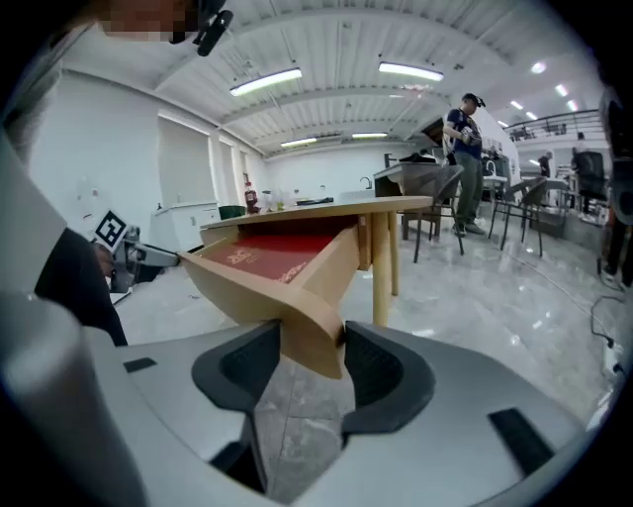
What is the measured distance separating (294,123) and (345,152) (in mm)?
1996

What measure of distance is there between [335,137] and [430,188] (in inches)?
183.92

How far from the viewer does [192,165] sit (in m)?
2.316

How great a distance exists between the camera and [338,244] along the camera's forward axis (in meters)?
0.181

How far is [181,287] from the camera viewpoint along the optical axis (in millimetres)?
995

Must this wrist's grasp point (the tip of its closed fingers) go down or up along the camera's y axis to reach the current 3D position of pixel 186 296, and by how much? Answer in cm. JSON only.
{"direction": "down", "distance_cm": 28.3}

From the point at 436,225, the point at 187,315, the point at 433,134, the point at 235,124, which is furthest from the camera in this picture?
the point at 433,134

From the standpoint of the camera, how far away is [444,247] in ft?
3.504

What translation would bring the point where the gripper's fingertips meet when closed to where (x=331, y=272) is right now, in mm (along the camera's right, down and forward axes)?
(27, -27, 60)

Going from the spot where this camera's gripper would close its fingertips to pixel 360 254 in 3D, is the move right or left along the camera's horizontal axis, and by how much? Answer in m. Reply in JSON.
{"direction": "right", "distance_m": 0.093}

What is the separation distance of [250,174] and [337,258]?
18.370 ft

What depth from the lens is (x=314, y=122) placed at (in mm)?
3755

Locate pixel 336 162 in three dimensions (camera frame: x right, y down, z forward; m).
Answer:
(0.799, -3.067, 4.798)

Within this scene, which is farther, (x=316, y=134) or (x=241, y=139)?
(x=316, y=134)

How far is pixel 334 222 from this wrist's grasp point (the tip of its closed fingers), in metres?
0.218

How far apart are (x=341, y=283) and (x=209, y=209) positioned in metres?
2.696

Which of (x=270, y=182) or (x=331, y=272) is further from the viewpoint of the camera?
(x=270, y=182)

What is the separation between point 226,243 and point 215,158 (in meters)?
3.925

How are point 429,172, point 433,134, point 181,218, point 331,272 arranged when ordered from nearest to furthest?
1. point 331,272
2. point 429,172
3. point 181,218
4. point 433,134

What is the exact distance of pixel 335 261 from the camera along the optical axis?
6.85 inches

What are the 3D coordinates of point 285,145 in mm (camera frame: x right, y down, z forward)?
(-978, -3573, 4435)

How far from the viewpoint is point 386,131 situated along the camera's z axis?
152.86 inches

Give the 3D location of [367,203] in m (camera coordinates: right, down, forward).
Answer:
(0.078, -0.068, 0.205)

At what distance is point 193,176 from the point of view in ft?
7.843

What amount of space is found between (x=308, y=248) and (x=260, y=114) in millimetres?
4588

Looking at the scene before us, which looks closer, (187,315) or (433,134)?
(187,315)

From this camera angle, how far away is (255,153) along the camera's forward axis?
4695 millimetres
